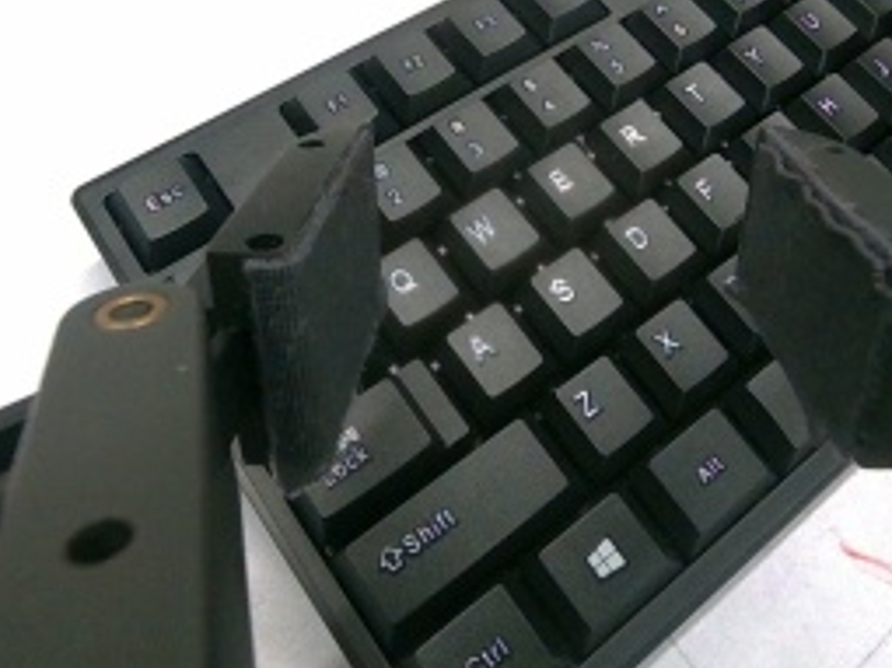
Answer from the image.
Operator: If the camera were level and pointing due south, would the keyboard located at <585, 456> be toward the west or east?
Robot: west
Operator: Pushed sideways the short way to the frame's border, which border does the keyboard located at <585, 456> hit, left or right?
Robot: right
